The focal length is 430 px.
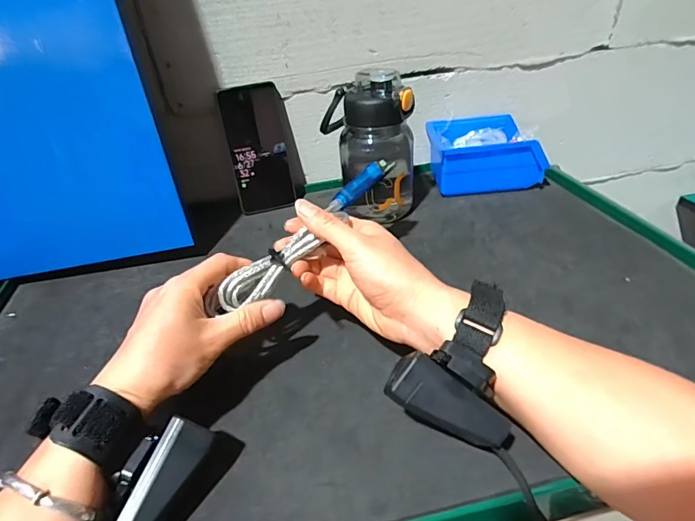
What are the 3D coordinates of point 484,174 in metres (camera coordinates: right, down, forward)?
(0.176, -0.111, 0.572)

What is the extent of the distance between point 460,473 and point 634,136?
679mm

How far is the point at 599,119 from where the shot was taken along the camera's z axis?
0.691 meters

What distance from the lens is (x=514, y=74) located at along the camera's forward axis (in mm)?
617

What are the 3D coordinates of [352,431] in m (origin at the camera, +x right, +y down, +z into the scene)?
(0.003, 0.119, 0.305)

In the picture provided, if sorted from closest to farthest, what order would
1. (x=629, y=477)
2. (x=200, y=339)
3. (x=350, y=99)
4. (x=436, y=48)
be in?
(x=629, y=477), (x=200, y=339), (x=350, y=99), (x=436, y=48)

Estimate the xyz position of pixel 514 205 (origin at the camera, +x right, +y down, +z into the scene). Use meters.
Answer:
(0.208, -0.069, 0.558)

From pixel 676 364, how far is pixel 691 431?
128mm

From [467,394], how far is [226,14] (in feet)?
1.596

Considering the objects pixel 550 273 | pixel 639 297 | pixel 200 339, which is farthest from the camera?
pixel 550 273

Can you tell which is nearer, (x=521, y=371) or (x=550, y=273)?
(x=521, y=371)

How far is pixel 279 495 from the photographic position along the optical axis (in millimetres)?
270

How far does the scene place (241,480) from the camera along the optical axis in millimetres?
280

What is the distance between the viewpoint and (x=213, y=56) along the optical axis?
517mm

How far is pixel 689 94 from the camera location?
2.314 feet

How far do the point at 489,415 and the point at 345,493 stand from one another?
0.327ft

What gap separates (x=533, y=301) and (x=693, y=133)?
0.580 m

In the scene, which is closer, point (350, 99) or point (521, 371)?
point (521, 371)

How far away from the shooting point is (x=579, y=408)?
25.0 cm

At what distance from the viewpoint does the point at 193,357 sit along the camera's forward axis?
0.278m

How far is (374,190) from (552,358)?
0.301 metres

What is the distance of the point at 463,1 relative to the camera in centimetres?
55.4

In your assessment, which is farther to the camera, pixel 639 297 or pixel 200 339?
pixel 639 297
